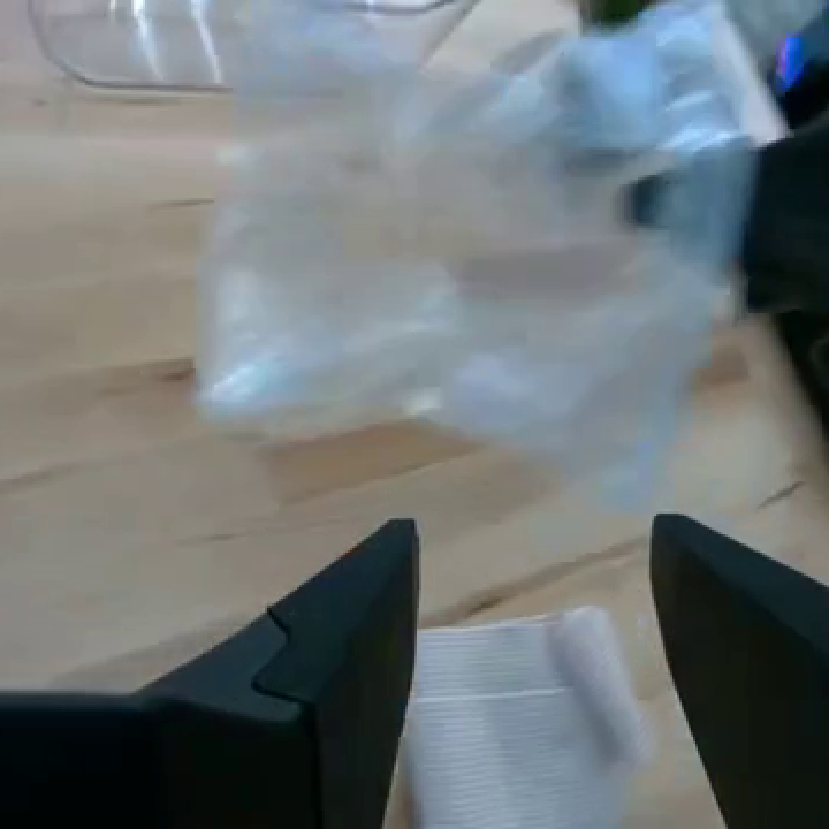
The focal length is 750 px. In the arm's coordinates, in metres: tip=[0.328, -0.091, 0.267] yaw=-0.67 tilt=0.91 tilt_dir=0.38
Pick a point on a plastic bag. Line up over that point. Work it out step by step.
Plastic bag: pixel (385, 275)
Where the gripper would land: (150, 676)
Error right in the image ≈ 0.099 m
Error up in the image ≈ 0.236 m
Image right, in the arm's axes = (cos(yaw), sin(yaw)) = (cos(-0.67), sin(-0.67)) = (0.784, -0.621)
Image up, in the arm's axes = (-sin(yaw), cos(yaw)) = (0.621, 0.784)
Move = error right · image right + error up · image up = 0.099 · (0.784, -0.621) + 0.236 · (0.621, 0.784) = (0.224, 0.124) m
New position = tip + move = (0.328, -0.091) + (0.224, 0.124) = (0.552, 0.033) m
Length of the move = √(0.224² + 0.124²) = 0.256 m
Lined up to begin with (within 0.02 m)? 0.256 ≥ 0.02, so no
